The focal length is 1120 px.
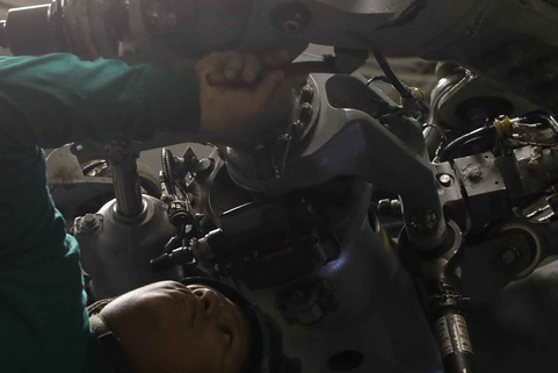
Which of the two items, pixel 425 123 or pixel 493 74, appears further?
pixel 425 123

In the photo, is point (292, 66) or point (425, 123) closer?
point (292, 66)

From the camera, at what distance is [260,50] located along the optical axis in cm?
142

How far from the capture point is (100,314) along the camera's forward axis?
1.82 m

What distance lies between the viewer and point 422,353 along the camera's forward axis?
1.89m

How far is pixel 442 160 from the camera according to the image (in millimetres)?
2059

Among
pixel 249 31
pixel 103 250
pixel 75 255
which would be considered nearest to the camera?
pixel 249 31

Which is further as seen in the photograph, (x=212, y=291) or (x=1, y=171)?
(x=212, y=291)

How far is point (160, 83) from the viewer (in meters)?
1.42

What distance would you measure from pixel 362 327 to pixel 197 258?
30 centimetres

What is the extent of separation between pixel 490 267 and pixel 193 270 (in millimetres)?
509

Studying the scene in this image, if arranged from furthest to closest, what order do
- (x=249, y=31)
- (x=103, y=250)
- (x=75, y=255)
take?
(x=103, y=250)
(x=75, y=255)
(x=249, y=31)

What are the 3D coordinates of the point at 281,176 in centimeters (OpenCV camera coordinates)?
(0, -2, 169)

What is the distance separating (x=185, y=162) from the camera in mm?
1979

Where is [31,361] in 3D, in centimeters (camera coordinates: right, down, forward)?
(-35, 25, 157)

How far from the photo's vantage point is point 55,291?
1625mm

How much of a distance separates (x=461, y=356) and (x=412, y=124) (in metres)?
0.38

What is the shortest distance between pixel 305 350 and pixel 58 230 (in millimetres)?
505

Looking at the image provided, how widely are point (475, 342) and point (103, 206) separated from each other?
76 cm

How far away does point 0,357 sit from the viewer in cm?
153

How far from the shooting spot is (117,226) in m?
2.01

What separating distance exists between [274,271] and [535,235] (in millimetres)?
439

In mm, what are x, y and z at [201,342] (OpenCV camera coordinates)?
(-129, 259, 1853)
